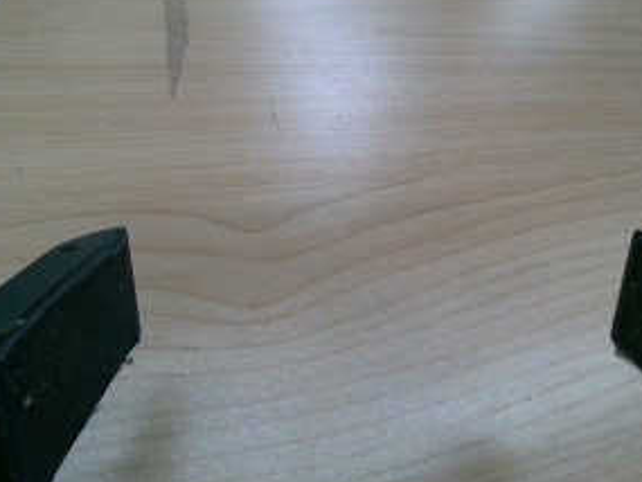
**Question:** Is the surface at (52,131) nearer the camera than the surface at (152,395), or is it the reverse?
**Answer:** The surface at (152,395).

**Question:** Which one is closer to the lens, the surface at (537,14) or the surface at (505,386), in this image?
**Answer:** The surface at (505,386).

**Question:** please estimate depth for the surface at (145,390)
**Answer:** 11.2 centimetres.

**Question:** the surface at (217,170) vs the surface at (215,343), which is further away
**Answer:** The surface at (217,170).

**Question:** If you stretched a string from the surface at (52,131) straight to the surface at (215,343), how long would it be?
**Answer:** 9.6 centimetres.

